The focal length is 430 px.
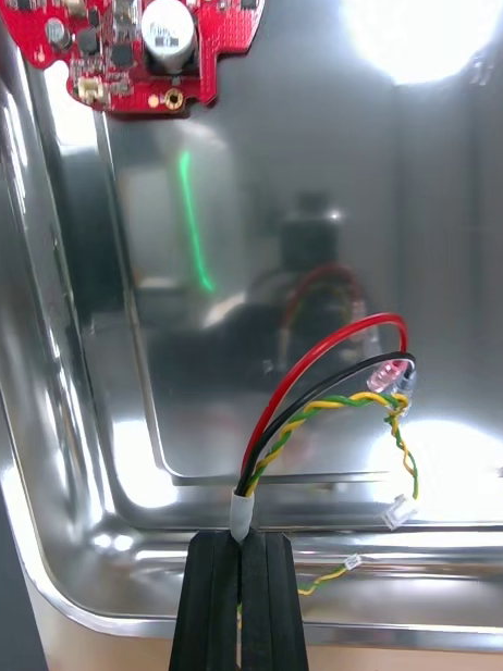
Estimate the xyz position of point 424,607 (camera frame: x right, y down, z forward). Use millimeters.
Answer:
(67, 105, 165)

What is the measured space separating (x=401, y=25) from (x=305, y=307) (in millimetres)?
98

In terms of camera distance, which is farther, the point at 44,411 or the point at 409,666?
the point at 409,666

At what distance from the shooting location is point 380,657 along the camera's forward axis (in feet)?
0.658

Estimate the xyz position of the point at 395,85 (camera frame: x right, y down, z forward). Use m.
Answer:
(0.048, -0.084, 0.144)

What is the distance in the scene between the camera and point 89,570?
18.5cm

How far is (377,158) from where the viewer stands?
5.92 inches

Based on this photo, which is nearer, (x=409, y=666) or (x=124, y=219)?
(x=124, y=219)

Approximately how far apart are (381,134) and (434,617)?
178mm

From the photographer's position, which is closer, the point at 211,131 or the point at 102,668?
the point at 211,131

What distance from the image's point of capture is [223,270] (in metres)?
0.166

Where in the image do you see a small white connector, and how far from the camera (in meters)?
(399, 511), 0.181 meters

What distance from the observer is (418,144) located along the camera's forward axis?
14.8 centimetres

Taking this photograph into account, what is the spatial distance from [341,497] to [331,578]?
33mm

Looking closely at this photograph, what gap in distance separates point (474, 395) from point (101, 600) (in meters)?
0.174

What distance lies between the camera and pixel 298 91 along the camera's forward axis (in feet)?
0.486

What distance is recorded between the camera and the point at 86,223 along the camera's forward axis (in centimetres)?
16.8

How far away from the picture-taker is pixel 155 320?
0.571 ft
